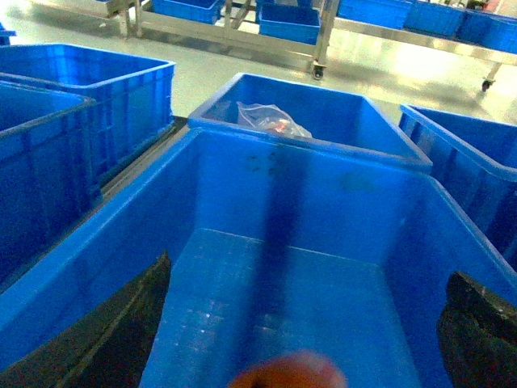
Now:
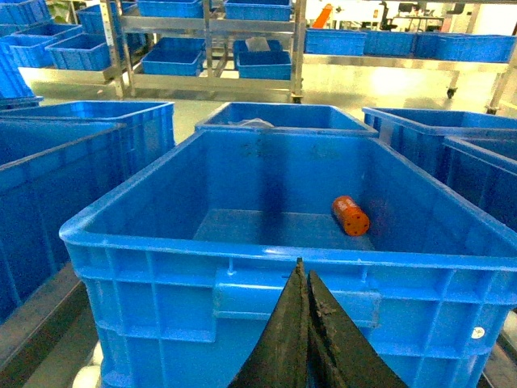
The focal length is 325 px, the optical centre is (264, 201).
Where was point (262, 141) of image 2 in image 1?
[277, 156]
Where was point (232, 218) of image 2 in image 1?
[223, 248]
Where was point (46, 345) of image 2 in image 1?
out of view
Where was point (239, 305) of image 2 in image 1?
out of view
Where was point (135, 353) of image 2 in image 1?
out of view
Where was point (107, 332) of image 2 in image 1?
out of view
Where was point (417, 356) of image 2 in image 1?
out of view
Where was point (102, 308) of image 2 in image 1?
out of view
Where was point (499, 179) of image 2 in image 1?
out of view
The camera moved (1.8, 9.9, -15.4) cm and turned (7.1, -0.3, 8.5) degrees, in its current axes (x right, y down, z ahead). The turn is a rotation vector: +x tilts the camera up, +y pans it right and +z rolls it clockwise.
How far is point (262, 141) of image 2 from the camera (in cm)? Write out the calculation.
In image 1: (277, 156)
Lens distortion: small
Without the rotation = (277, 156) rotated by (-7.1, 0.3, -8.5) degrees = (275, 195)
Disparity in y = 195 - 141 = 54 px
Pixels from centre = 195 - 201 = -6 px
Depth = (focal length * move down - pixels from centre * move ahead) / disparity = (325 * 9.9 - (-6) * (-15.4)) / 54 = (3217.5 - 92.4) / 54 = 3125.1 / 54 = 57.9 cm
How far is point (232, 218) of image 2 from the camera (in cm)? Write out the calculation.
In image 1: (223, 248)
Lens distortion: small
Without the rotation = (223, 248) rotated by (-7.1, 0.3, -8.5) degrees = (234, 296)
Disparity in y = 296 - 218 = 78 px
Pixels from centre = 296 - 201 = 95 px
Depth = (focal length * move down - pixels from centre * move ahead) / disparity = (325 * 9.9 - 95 * (-15.4)) / 78 = (3217.5 - (-1463)) / 78 = 4680.5 / 78 = 60.0 cm
